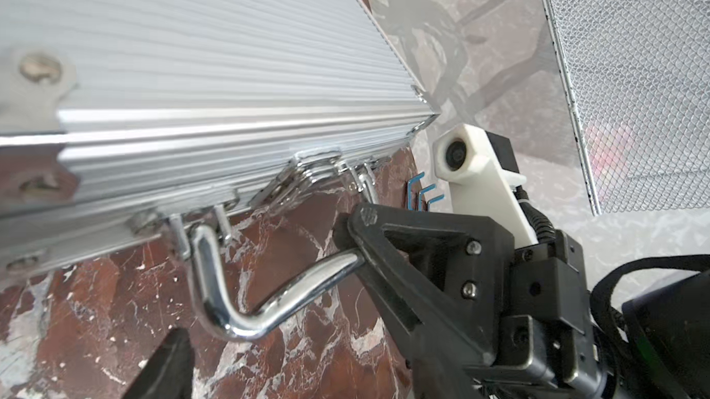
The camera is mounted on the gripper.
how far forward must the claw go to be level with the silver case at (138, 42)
The approach depth from the fingertips to the silver case at (138, 42) is about 1.9 centimetres.
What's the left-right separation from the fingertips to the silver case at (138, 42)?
The lateral shift required before the jaws line up with the silver case at (138, 42) is 4.2 centimetres left.
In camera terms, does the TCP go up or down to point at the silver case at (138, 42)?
To be aimed dead at the silver case at (138, 42), I should move in my camera view up.
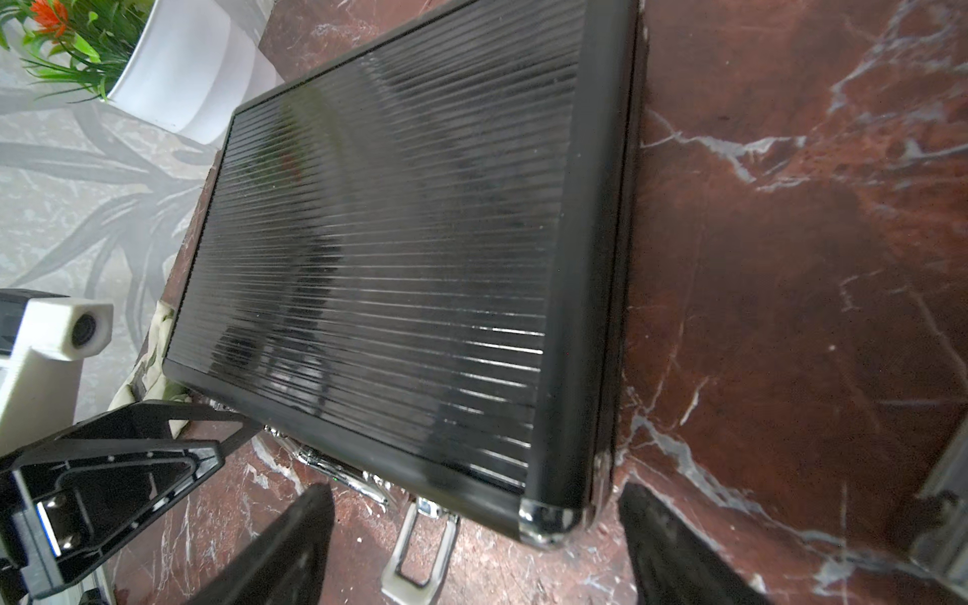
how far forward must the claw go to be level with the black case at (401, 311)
The approach depth from the fingertips to the black case is about 5.7 centimetres.
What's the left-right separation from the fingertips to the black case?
The lateral shift required before the jaws line up with the black case is 2.9 centimetres left.
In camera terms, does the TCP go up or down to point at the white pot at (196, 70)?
To be aimed dead at the white pot, I should move in my camera view up.
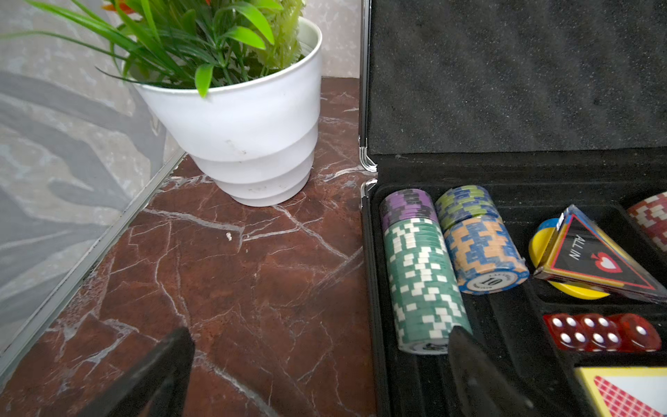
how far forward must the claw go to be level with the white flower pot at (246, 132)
The approach depth from the fingertips to the white flower pot is about 8.4 centimetres.
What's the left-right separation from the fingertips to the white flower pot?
The lateral shift required before the jaws line up with the white flower pot is 5.2 centimetres left.
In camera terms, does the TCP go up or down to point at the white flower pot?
To be aimed dead at the white flower pot, I should move in my camera view up.
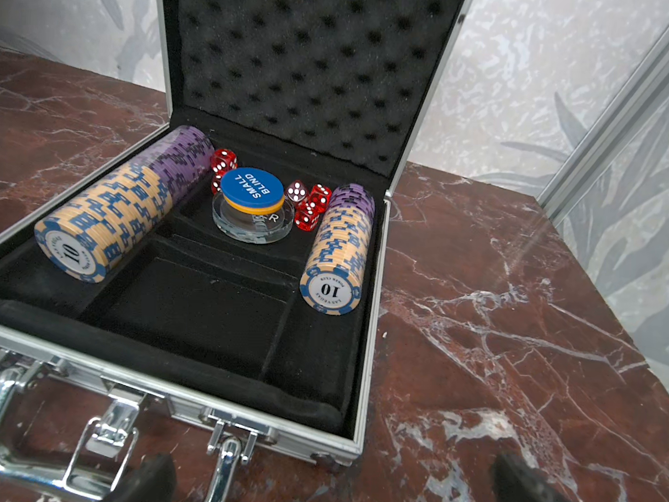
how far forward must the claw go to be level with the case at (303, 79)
The approach depth from the fingertips to the case is about 23.3 centimetres.
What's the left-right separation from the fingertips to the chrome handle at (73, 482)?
The lateral shift required before the jaws line up with the chrome handle at (73, 482) is 10.3 centimetres left.
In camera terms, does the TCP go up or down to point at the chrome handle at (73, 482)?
To be aimed dead at the chrome handle at (73, 482), I should move in my camera view down.
